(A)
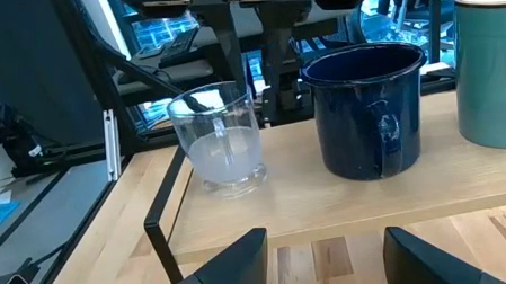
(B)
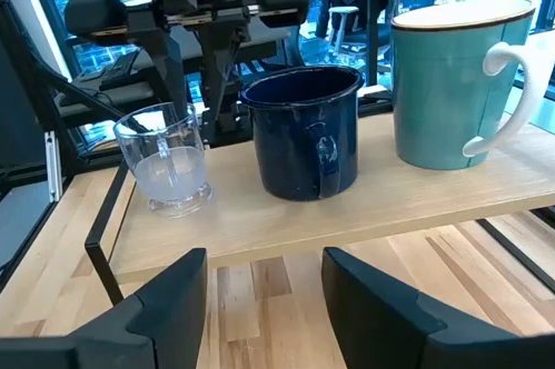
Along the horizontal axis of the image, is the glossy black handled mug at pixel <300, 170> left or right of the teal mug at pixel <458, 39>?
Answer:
left
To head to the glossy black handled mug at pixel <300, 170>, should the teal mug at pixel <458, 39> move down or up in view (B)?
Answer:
down
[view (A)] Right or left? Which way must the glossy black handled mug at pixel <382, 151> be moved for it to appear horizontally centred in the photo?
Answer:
left
